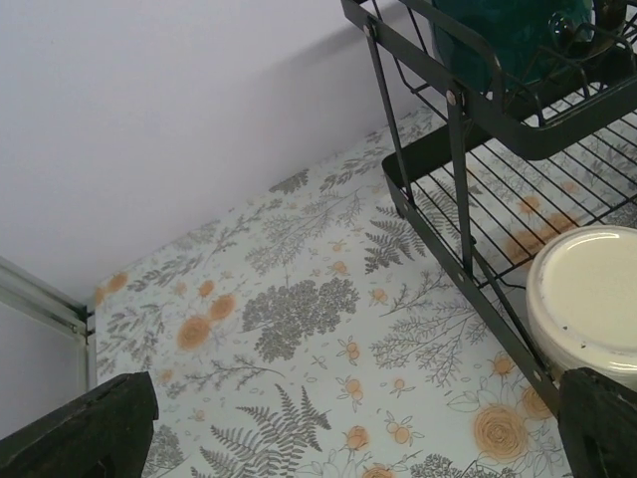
hey which is further back, the cream-white cup near 618,300 or the point at 511,222
point at 511,222
how far past the point at 172,361 is the point at 77,288, depth-wise
Measure in centimetres. Leave out the unit.
10.9
Which is the more distant of the point at 56,195 and the point at 573,267?
point at 56,195
Find the distance between the point at 202,368 and the camera. Measure in centimetres. Leave out the unit.
45.5
Is the camera more than 83 cm away from the point at 90,229? True or false?
False.
I need the actual distance from the cream-white cup near 618,300 to the point at 511,222, not the on-screen one. Measure in centimetres. Leave out the unit.
18.8
